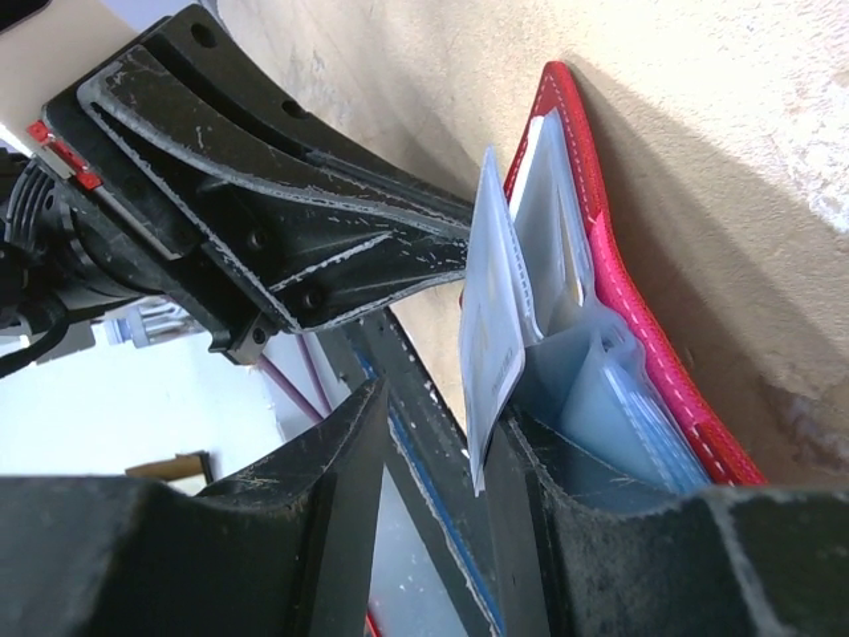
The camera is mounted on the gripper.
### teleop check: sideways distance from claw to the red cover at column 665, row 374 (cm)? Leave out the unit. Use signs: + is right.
4.4

